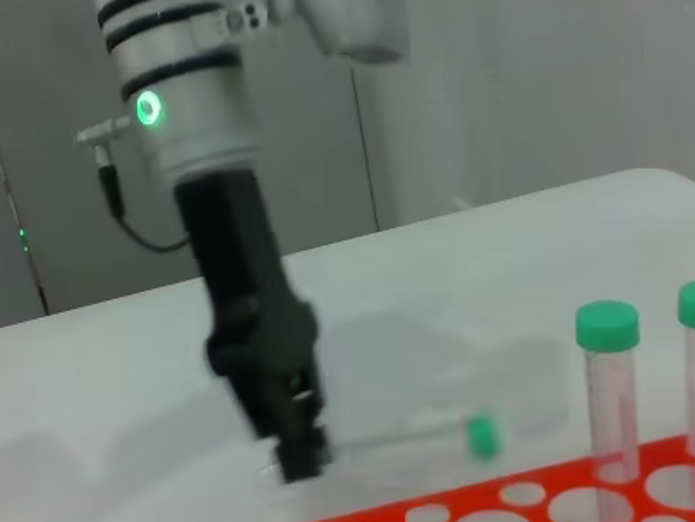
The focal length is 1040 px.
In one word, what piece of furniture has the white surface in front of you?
Table
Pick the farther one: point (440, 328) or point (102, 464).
Point (440, 328)
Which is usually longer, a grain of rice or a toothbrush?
A toothbrush is usually longer than a grain of rice.
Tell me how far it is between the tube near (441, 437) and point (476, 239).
32.1 centimeters
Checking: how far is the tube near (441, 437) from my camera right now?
65.1 centimeters
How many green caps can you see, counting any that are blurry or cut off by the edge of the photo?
I can see three green caps.
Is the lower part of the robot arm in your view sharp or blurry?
The lower part of the arm looks blurry.
